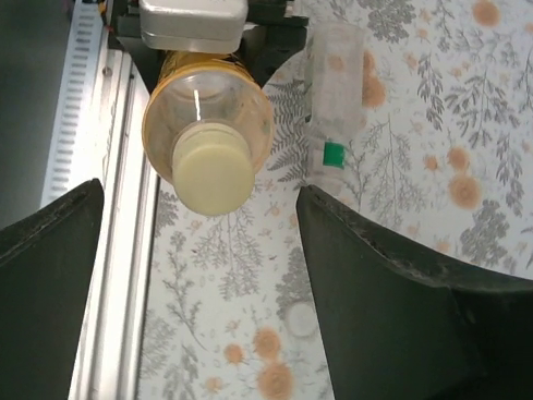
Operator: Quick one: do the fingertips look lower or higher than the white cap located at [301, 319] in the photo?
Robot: higher
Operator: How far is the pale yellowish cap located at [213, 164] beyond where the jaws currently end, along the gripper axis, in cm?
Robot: 1.4 cm
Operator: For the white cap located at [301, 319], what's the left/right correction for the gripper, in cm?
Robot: 11.0 cm to the right
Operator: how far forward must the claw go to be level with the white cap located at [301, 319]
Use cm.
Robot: 7.4 cm
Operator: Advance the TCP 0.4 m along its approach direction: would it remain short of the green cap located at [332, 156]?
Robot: no
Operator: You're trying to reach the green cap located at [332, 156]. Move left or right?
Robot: right
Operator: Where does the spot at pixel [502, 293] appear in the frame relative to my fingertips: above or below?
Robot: below
